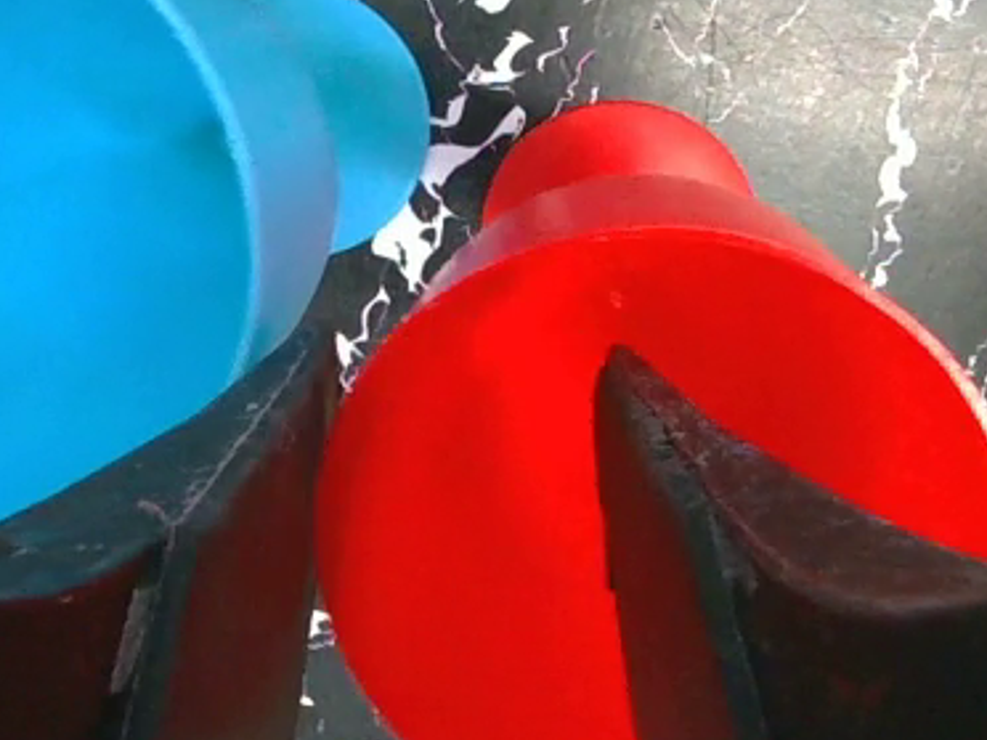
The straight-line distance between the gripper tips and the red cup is 0.042 meters.
